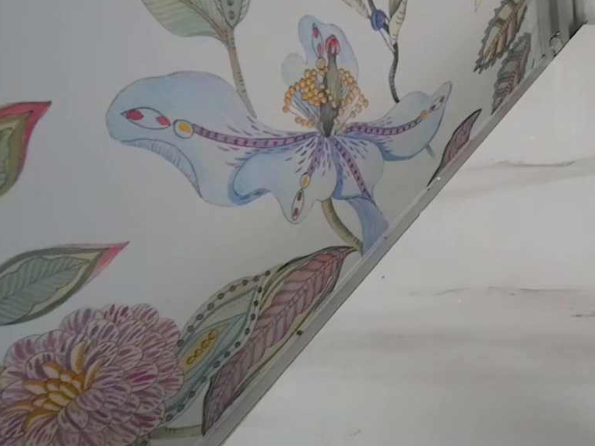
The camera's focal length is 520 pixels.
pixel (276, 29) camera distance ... 30.2 cm
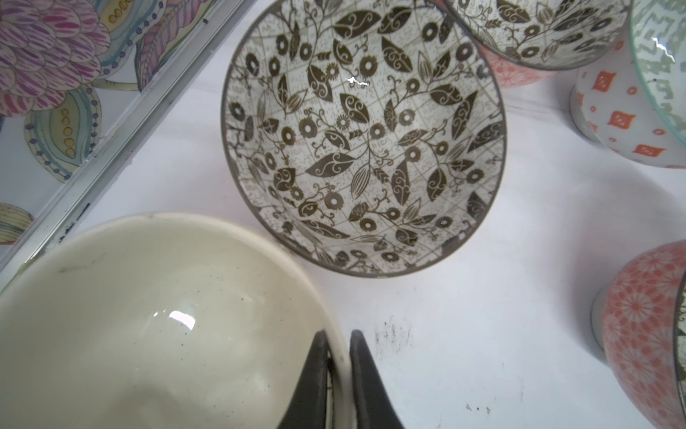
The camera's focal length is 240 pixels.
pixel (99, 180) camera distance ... 17.8 cm
